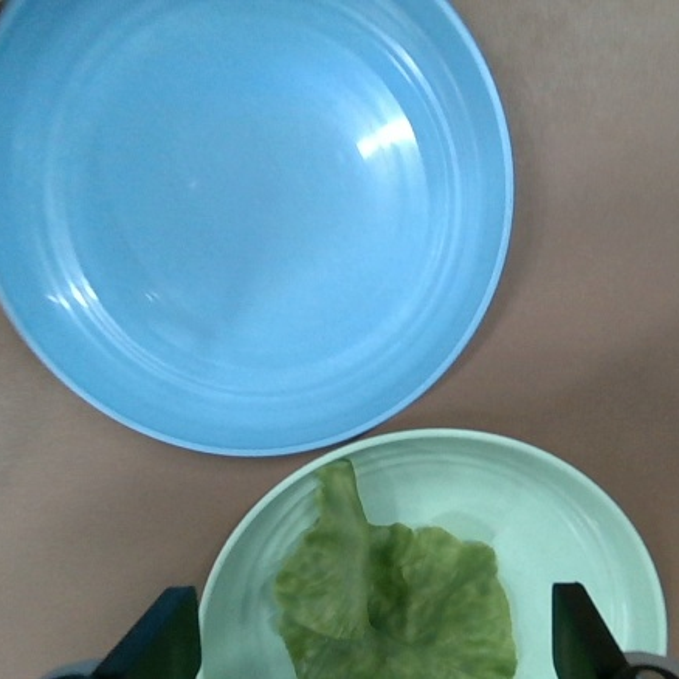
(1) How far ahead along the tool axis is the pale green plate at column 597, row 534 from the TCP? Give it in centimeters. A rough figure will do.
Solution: 9
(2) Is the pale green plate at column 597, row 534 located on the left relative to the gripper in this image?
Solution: No.
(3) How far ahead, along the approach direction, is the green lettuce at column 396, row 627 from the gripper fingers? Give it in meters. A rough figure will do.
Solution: 0.09
